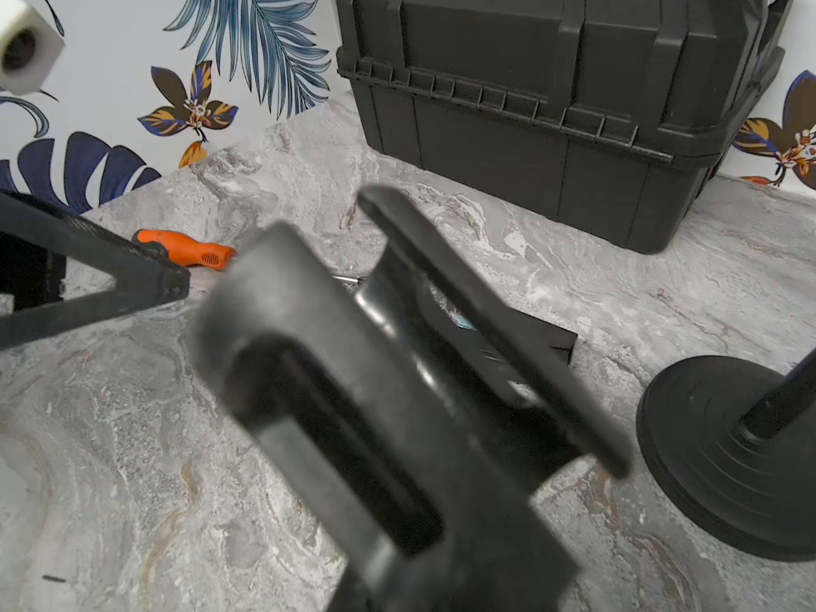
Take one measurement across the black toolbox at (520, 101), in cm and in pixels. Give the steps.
Physical size ≈ 40.8 cm
Edges: (356, 101), (756, 101)
Apparent size = 756 − 356 = 400 px
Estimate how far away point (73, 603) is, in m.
0.226
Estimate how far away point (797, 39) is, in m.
0.378
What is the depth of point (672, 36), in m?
0.263
